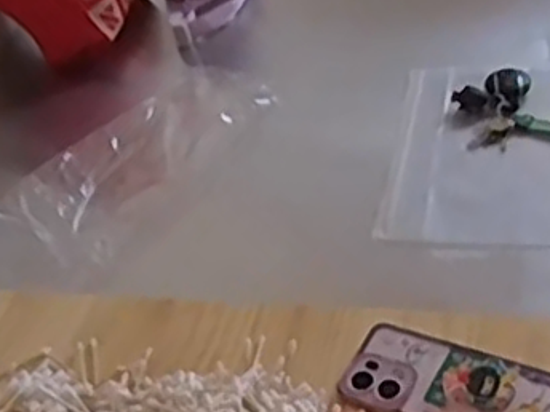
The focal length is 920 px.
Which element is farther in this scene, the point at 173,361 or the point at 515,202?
the point at 515,202

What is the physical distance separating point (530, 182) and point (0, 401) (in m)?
0.552

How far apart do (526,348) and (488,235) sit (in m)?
0.198

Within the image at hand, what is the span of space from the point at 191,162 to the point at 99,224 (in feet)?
0.412

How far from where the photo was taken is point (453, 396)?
662 millimetres

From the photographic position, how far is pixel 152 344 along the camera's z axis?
2.550 ft

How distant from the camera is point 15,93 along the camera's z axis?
1.310m

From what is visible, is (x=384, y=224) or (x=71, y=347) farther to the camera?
(x=384, y=224)

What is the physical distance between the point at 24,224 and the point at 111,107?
0.343 m

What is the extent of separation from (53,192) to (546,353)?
22.45 inches

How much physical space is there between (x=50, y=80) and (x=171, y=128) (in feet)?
0.944

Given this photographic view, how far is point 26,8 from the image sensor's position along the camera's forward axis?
1239 millimetres

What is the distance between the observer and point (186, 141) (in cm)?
107.4

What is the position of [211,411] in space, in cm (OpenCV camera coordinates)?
(-4.0, 13.1, 59.1)

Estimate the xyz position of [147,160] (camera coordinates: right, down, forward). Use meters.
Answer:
(-0.143, -0.051, 1.059)

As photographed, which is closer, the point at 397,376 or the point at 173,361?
the point at 397,376

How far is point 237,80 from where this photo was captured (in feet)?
3.702

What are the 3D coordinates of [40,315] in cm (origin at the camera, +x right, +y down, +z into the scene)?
(-20.7, 9.7, 83.0)

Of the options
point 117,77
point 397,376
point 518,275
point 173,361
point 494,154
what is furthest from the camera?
point 117,77

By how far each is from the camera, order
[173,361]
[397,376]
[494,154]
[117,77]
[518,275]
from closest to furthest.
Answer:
[397,376]
[173,361]
[518,275]
[494,154]
[117,77]

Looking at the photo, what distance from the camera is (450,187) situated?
919 mm

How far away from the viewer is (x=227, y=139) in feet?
3.505

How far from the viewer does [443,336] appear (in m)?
0.715
